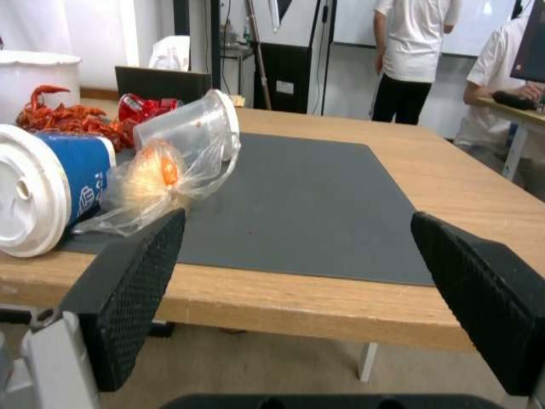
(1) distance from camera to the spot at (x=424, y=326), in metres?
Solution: 0.22m.
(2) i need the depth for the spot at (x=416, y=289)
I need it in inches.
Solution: 10in.
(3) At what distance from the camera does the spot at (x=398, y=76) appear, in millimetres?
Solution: 1840mm.
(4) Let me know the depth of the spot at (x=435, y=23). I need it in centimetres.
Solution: 170cm.
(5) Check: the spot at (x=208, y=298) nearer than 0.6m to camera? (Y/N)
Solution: Y.
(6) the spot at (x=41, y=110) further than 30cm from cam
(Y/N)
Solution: Y.
